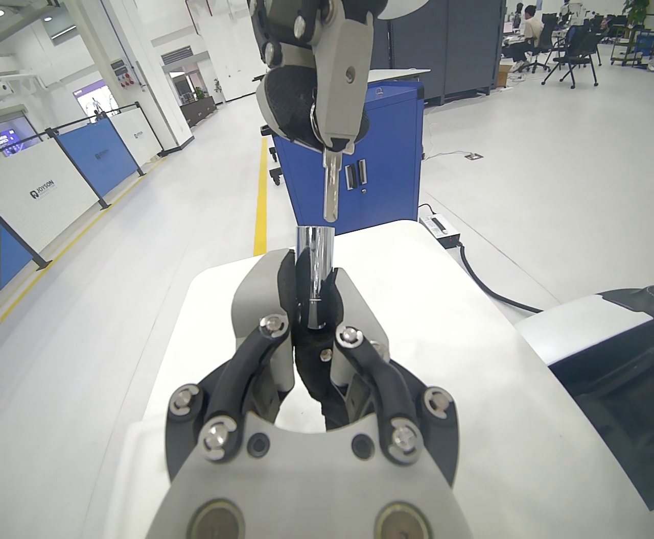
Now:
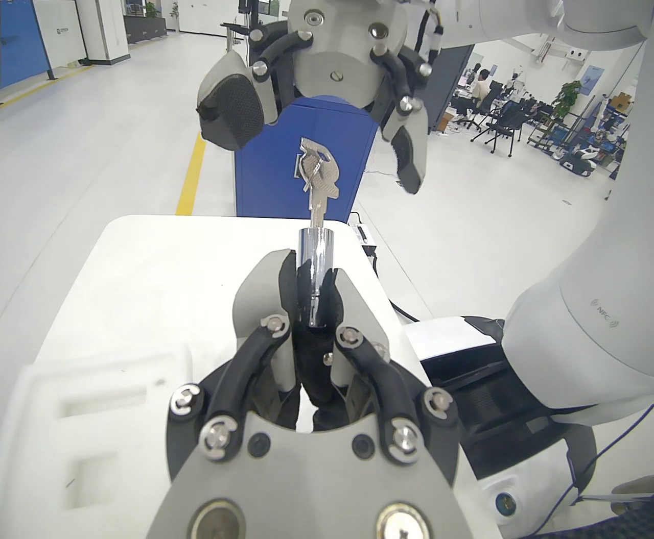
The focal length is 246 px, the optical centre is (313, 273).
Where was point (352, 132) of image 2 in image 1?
[396, 123]
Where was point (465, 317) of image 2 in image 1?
[602, 294]
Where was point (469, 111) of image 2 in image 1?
[528, 54]
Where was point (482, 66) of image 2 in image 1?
[525, 4]
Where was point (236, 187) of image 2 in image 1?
[296, 216]
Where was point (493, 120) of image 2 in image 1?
[561, 53]
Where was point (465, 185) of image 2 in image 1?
[553, 133]
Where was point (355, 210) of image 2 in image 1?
[424, 201]
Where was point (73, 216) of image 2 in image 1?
[177, 278]
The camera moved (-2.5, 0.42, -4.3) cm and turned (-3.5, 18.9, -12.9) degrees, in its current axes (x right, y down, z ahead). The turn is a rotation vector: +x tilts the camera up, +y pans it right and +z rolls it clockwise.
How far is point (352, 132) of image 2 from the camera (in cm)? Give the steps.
Same point in image 1: (396, 123)
Lens distortion: small
With the camera's turn undone = (396, 123) rotated by (3.5, -18.9, 12.9) degrees = (345, 127)
Shift in x = 345 - 352 = -7 px, too small to triangulate
Estimated depth ≈ 107.0 cm
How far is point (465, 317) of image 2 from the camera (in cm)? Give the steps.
Same point in image 1: (602, 294)
Lens distortion: too large to triangulate
Estimated depth ≈ 87.7 cm
